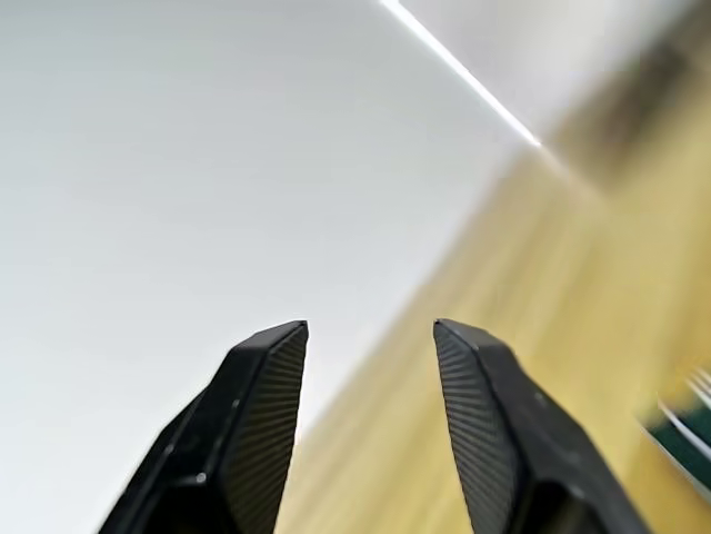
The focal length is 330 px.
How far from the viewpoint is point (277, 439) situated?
73mm

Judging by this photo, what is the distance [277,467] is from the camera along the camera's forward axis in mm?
73

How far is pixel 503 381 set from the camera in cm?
6.4

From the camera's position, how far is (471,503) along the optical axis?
0.071 meters

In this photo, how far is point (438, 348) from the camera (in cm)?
9.6

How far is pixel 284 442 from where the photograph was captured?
0.079 m

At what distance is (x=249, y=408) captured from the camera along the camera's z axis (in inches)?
2.40

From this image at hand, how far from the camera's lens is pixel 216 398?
62mm

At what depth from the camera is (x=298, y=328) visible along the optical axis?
0.091 m
